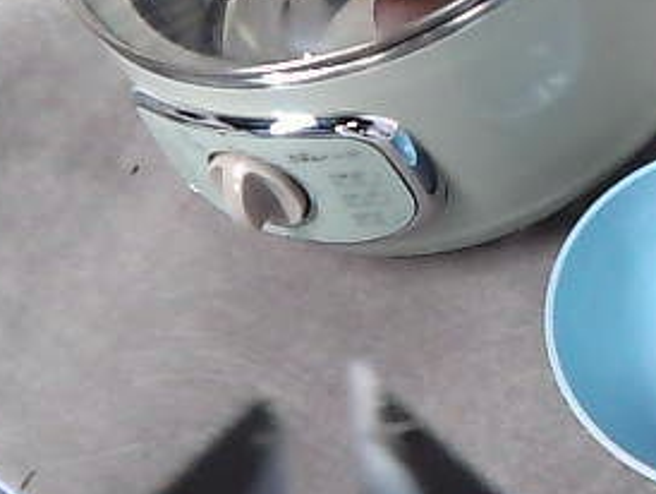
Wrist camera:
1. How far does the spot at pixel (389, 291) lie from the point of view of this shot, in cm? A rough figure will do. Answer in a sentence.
The spot at pixel (389, 291) sits about 44 cm away.
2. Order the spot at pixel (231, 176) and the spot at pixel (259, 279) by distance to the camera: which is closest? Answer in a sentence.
That's the spot at pixel (231, 176).
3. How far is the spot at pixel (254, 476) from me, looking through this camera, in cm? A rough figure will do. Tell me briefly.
About 10 cm.
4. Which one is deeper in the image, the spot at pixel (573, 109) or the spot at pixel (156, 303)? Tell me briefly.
The spot at pixel (156, 303).
